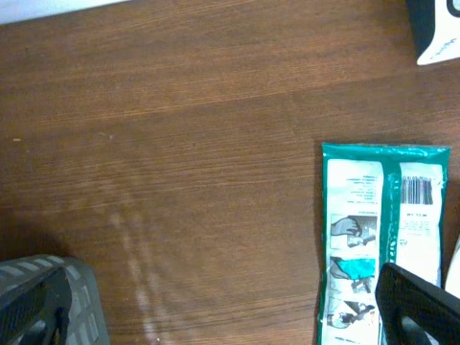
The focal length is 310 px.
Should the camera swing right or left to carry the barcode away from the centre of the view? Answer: left
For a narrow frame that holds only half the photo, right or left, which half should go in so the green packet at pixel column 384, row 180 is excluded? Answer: left
